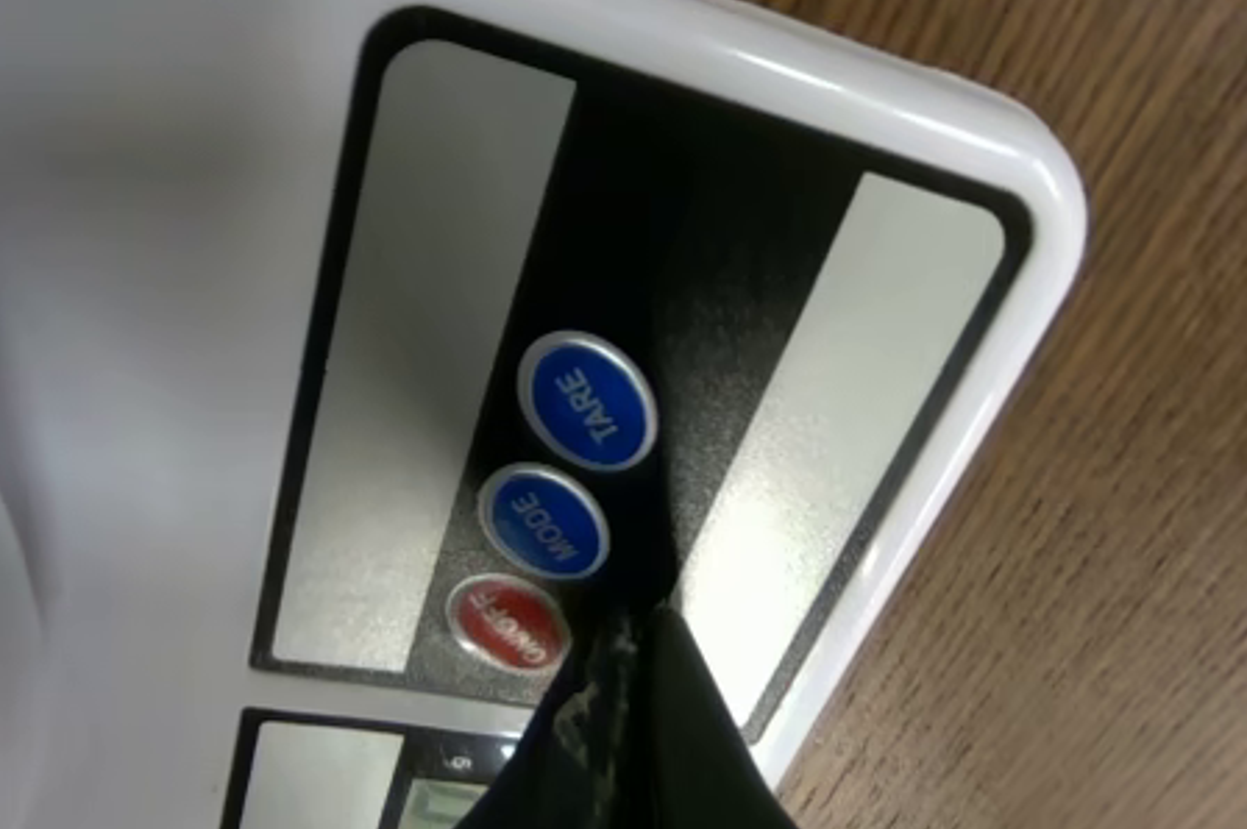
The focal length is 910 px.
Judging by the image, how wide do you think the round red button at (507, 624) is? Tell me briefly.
Looks like 0.5 inches.

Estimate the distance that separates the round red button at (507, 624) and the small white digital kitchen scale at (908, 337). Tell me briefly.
~1.9 inches

